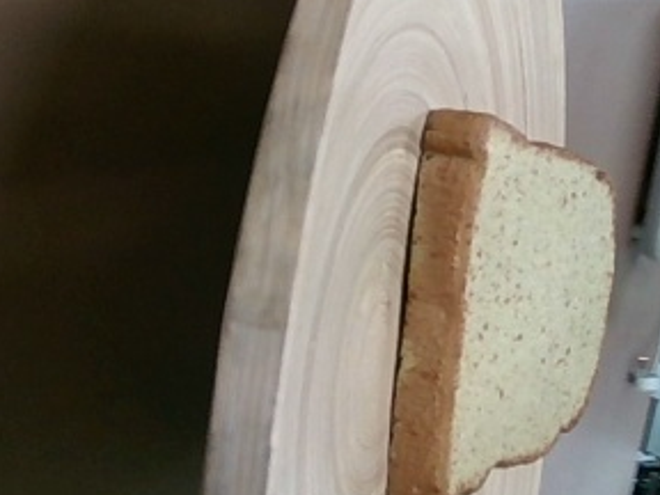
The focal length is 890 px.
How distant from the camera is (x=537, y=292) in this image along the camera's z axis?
27.0 centimetres

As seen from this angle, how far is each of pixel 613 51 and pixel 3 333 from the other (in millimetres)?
529

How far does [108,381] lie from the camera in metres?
0.20

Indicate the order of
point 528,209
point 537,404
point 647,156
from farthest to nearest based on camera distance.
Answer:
point 647,156 → point 537,404 → point 528,209

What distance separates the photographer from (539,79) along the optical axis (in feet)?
0.98

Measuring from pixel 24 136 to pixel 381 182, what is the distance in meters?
0.08

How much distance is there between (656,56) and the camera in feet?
2.52

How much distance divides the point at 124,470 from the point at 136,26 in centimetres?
10.3

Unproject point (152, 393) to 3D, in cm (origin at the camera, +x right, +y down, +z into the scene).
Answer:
(-4.3, 3.5, 21.2)

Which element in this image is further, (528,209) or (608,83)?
(608,83)

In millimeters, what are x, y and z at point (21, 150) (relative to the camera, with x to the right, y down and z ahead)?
(-56, -18, 159)

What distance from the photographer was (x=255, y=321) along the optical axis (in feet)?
0.37

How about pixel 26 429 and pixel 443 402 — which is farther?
pixel 443 402

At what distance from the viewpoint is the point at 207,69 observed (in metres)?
0.20

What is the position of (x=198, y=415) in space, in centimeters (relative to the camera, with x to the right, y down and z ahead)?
(-3.5, 4.4, 23.3)

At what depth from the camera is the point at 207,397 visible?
0.775ft

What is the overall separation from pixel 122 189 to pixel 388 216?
0.217ft

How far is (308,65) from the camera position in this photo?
0.402ft

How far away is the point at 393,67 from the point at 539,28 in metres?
0.11

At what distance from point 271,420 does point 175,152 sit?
0.337 feet

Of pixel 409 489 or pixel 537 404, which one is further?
pixel 537 404

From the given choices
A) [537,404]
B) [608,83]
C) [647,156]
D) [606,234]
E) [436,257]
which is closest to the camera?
[436,257]

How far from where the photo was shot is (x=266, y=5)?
0.22 meters
